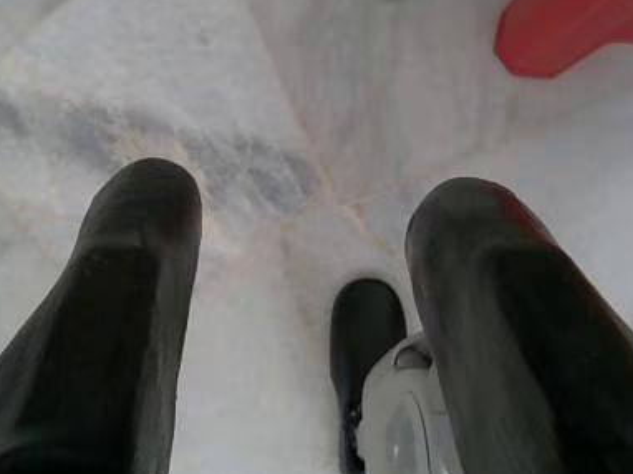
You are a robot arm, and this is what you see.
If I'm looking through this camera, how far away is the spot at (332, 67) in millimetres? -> 673 mm
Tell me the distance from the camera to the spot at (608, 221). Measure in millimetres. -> 673 mm
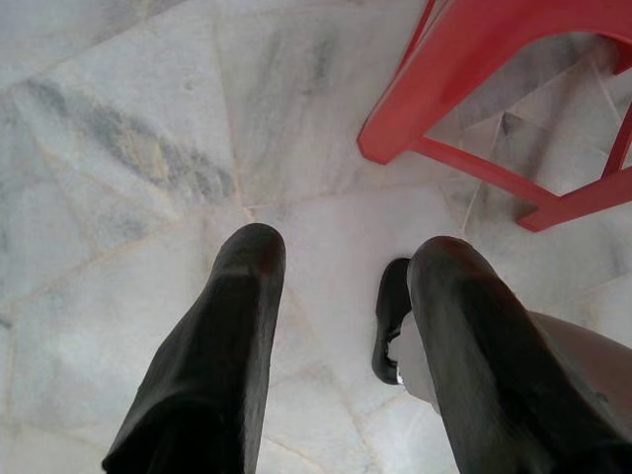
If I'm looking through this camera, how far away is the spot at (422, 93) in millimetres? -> 419 mm
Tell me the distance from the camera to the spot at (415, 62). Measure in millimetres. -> 406 mm
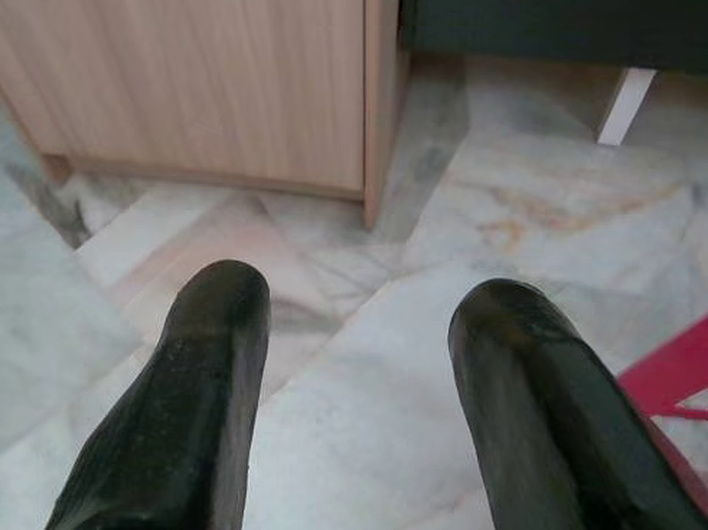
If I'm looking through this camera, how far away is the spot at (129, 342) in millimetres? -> 859 mm
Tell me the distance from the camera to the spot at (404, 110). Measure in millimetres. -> 1138 mm
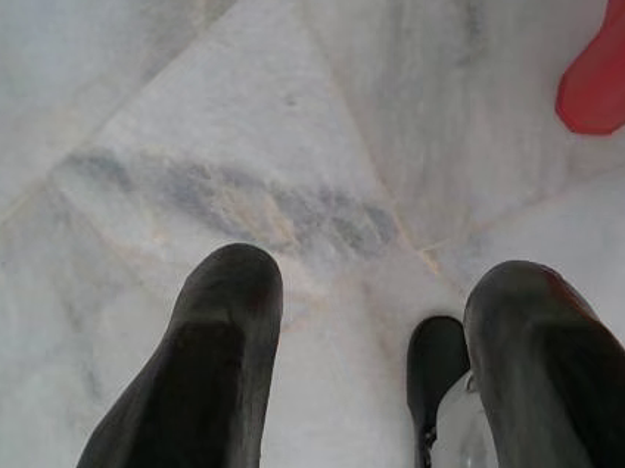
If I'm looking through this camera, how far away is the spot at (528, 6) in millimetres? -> 668 mm
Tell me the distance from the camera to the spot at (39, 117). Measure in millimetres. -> 740 mm
